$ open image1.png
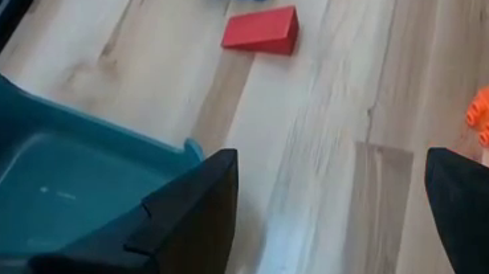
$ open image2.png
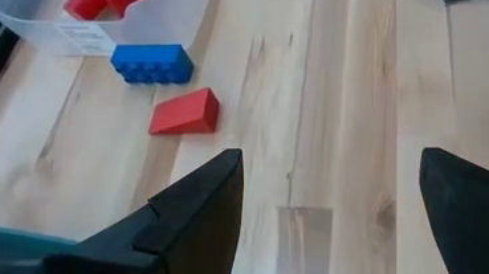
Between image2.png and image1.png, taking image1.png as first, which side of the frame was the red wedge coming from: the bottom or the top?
the top

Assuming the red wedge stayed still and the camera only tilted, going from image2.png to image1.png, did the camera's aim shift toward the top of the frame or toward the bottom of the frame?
toward the bottom of the frame

